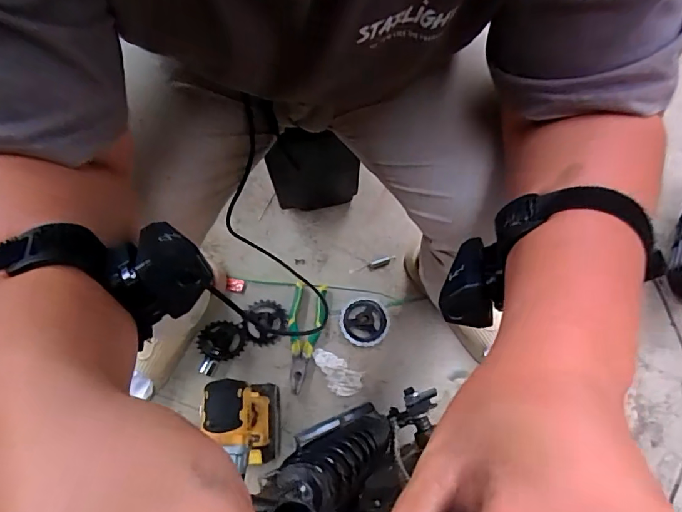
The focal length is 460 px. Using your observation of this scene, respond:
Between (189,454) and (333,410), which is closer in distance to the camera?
(189,454)

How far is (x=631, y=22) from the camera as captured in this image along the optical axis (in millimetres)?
257

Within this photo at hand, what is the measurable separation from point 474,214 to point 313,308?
519mm

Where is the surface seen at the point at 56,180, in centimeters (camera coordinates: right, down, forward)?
(-16.7, -4.4, 26.9)

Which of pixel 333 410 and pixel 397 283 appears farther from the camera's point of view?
pixel 397 283

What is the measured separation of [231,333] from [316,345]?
0.155 meters

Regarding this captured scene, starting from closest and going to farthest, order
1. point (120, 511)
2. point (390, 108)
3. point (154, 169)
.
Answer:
point (120, 511) → point (154, 169) → point (390, 108)

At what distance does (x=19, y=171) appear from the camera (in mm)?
258

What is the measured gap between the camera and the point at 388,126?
0.471 m

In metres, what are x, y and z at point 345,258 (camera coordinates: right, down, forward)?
(0.009, 0.005, 0.892)

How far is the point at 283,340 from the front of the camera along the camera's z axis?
84.6 cm

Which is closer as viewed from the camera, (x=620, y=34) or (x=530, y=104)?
(x=620, y=34)

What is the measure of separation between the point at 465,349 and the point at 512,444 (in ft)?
2.262

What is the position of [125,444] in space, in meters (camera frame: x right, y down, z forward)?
(-0.063, 0.055, 0.135)

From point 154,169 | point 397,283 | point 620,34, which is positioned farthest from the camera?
point 397,283

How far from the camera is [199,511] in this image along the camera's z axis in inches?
4.91

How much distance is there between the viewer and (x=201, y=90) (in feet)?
1.444

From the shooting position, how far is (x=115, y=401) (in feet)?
0.480

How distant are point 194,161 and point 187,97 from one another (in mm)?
59

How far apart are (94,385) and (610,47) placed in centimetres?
31.0

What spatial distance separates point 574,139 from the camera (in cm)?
32.4

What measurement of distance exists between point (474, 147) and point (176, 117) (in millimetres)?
272

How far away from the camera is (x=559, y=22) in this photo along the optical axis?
27.0 centimetres
